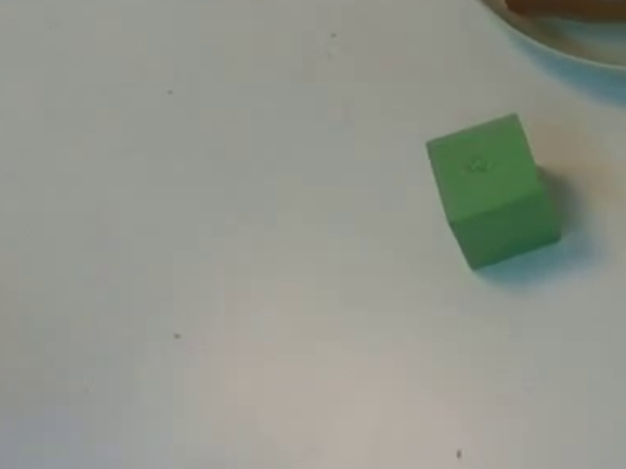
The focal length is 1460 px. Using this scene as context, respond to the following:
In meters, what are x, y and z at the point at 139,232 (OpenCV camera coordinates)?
(-0.064, -0.001, 0.575)

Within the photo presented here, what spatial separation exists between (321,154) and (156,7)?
0.357ft

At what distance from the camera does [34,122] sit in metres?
0.617

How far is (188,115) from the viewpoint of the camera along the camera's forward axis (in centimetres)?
59.5

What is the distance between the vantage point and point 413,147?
55.5 cm

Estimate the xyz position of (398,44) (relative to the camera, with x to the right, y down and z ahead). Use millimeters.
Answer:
(33, -74, 580)

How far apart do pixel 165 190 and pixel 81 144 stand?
45 mm

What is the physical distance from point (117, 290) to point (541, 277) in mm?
159

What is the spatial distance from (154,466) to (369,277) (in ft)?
0.325

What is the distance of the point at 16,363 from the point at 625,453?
228mm

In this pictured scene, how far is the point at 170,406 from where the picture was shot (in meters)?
0.534

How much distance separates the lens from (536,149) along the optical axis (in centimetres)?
53.7

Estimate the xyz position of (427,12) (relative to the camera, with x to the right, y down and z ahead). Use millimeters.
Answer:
(45, -88, 583)

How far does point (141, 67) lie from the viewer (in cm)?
61.5

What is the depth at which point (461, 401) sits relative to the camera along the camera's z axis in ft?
1.633

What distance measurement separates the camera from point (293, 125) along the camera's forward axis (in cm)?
57.7

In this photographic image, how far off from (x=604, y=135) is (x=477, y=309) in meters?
0.082

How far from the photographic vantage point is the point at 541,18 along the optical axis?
558mm
